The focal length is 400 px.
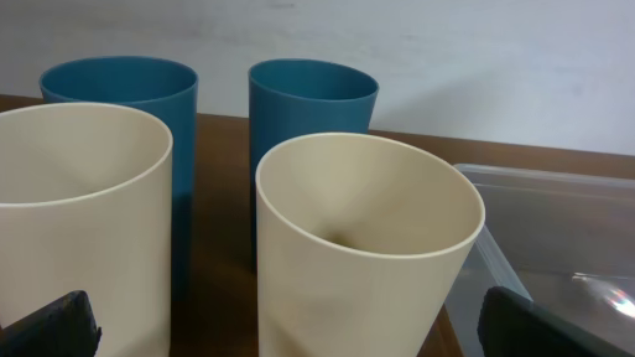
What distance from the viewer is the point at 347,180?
0.692 ft

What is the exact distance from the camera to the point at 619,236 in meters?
0.374

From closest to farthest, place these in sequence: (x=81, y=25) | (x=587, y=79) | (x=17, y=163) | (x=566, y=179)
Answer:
(x=17, y=163), (x=566, y=179), (x=81, y=25), (x=587, y=79)

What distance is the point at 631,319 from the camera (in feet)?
1.155

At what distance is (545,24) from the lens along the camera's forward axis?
0.580m

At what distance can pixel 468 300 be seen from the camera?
32.7 centimetres

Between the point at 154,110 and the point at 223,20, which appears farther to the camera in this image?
the point at 223,20

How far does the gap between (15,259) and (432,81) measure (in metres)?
0.586

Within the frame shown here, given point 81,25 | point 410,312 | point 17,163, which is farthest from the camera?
point 81,25

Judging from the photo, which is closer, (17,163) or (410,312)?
(410,312)

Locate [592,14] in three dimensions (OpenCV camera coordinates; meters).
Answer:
(0.383, -0.229, 0.575)

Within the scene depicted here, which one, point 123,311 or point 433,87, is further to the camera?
point 433,87

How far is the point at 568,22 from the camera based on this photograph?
58.0 centimetres

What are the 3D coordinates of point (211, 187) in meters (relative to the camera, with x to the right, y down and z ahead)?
(-0.119, 0.010, 0.443)

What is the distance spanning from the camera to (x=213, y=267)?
13.49 inches

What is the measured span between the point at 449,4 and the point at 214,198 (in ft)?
1.376

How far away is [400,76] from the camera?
2.015 feet

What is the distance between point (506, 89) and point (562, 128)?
0.398 ft

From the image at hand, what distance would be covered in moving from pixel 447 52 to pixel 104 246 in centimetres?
56.6

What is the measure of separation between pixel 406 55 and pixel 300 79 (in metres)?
0.326

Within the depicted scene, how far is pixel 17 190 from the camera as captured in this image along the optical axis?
0.186 m

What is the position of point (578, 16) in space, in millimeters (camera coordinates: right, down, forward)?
(366, -227, 576)

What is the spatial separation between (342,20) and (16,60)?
19.82 inches
